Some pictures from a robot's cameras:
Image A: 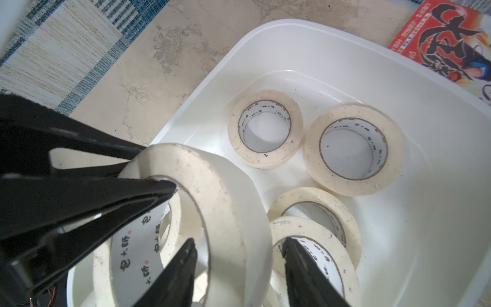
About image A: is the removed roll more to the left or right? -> right
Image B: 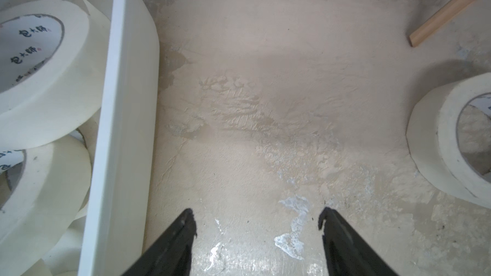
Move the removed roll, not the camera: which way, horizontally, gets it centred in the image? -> right
